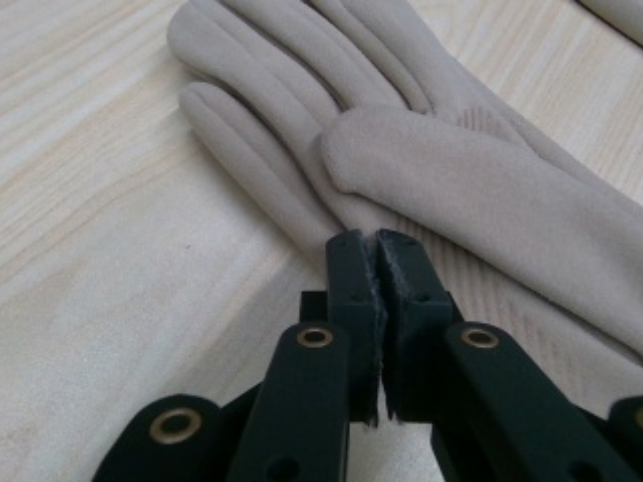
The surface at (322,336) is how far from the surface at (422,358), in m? 0.018 m
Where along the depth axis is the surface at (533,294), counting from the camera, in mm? 98 mm
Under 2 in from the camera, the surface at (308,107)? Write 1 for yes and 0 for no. 0
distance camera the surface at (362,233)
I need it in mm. 98 mm
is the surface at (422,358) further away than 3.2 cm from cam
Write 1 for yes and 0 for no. 1
